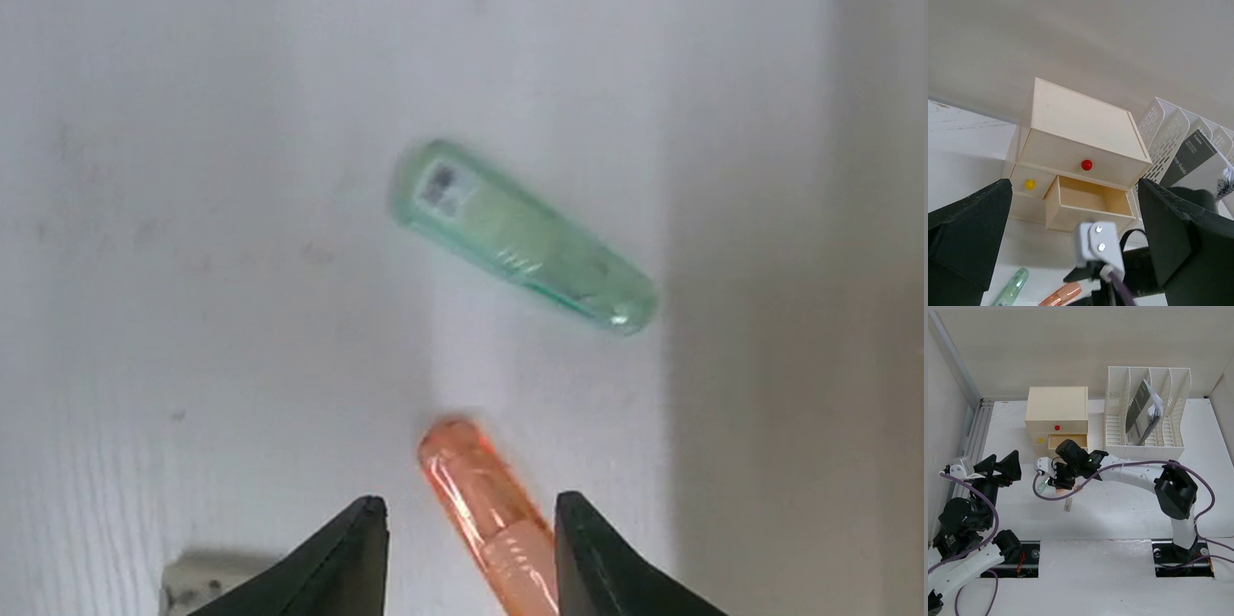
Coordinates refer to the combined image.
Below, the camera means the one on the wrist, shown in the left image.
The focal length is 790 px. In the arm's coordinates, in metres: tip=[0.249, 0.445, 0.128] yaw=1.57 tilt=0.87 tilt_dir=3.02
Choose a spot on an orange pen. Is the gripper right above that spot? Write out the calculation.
Orange pen: at (496, 568)
Where the gripper would land: (438, 469)
Gap right in the image ≈ 0.017 m
Gap up in the image ≈ -0.031 m
Image right, in the arm's axes = (cos(yaw), sin(yaw)) = (cos(1.57), sin(1.57)) = (0.001, 1.000)
Image up, in the arm's axes = (-sin(yaw), cos(yaw)) = (-1.000, 0.001)
Move = gap right × image right + gap up × image up = 0.017 × (0.001, 1.000) + (-0.031) × (-1.000, 0.001) = (0.031, 0.017) m
Goal = tip + move = (0.249, 0.445) + (0.031, 0.017) = (0.280, 0.462) m
Distance to move = √(0.031² + 0.017²) = 0.035 m
Lined up (within 0.02 m)? 0.035 ≥ 0.02, so no
